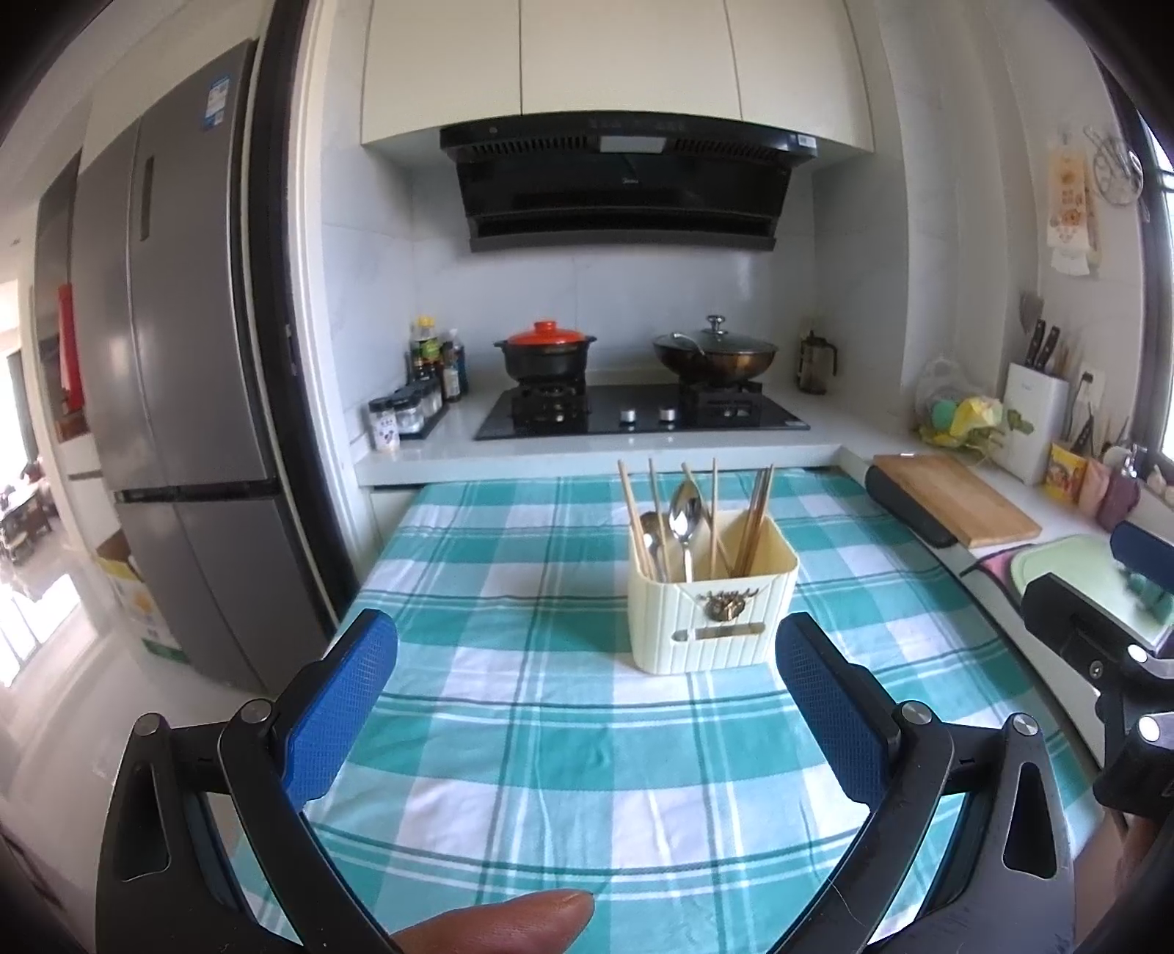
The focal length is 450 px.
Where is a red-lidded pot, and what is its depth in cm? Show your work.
Position in the image: (544, 352)
Endpoints: (503, 353), (587, 347)
Size in the image = √((587 − 503)² + (353 − 347)²) = 84 px
Physical size ≈ 19.9 cm
Depth = focal length × physical size / size in the image = 450 × 19.9 / 84 = 106.6 cm
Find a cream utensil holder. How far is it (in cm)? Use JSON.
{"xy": [703, 624], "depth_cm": 40.3}
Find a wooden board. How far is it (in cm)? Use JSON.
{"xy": [955, 494], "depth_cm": 57.4}
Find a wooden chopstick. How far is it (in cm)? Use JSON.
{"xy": [633, 514], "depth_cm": 47.7}
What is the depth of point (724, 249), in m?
1.196
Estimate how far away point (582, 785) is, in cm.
32.3
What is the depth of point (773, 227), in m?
1.062
